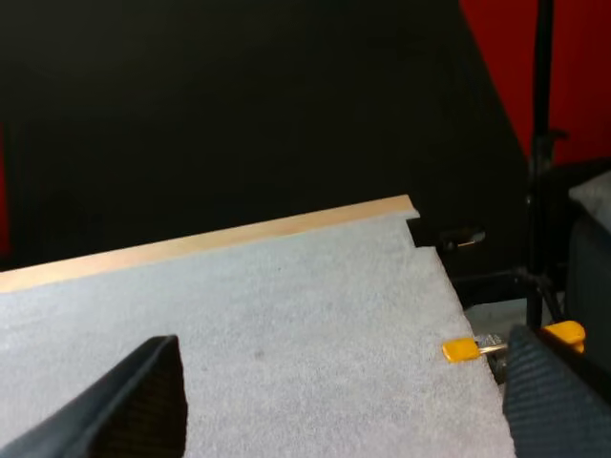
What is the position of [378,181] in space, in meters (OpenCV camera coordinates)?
(0.153, -0.131, 1.348)

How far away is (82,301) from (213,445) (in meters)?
0.35

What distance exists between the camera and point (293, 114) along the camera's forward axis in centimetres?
127.0

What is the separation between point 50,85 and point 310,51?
0.54 meters

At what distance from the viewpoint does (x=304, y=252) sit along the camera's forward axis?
31.50 inches

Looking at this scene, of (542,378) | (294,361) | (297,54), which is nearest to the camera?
(542,378)

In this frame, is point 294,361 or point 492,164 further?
point 492,164

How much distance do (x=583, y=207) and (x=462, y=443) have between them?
71.7cm

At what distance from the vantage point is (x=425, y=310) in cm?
66.3

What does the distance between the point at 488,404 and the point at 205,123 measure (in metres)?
0.91

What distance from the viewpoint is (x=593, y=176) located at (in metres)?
1.11

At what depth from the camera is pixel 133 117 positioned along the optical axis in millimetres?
1242

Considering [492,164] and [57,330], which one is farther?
[492,164]

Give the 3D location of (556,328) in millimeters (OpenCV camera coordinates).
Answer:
(259, 97, 623)

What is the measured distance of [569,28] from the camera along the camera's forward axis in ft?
3.95

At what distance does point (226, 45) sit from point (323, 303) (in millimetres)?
715

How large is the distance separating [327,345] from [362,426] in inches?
4.55

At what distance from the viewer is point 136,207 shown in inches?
51.62

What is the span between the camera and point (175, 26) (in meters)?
1.18

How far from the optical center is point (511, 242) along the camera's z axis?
4.772 ft

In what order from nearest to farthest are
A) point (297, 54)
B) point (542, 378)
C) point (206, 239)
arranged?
1. point (542, 378)
2. point (206, 239)
3. point (297, 54)

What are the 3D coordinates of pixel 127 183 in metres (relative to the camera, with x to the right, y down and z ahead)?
(-0.410, -0.121, 1.293)

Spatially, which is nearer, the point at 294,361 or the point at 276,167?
the point at 294,361
